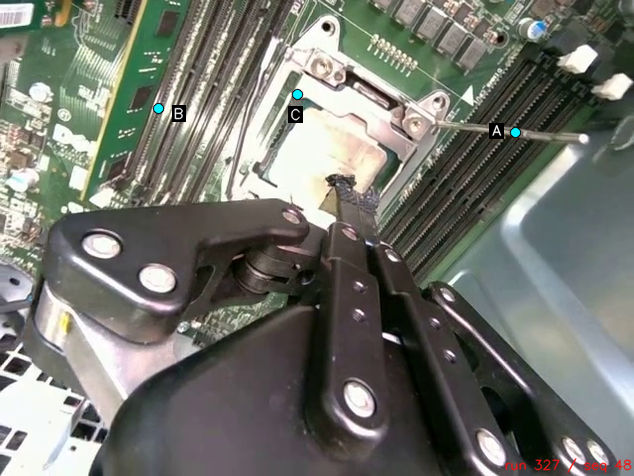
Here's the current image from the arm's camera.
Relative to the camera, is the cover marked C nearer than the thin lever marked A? No.
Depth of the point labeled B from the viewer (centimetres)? 16.5 cm.
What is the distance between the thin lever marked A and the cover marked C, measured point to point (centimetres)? 8.4 cm.
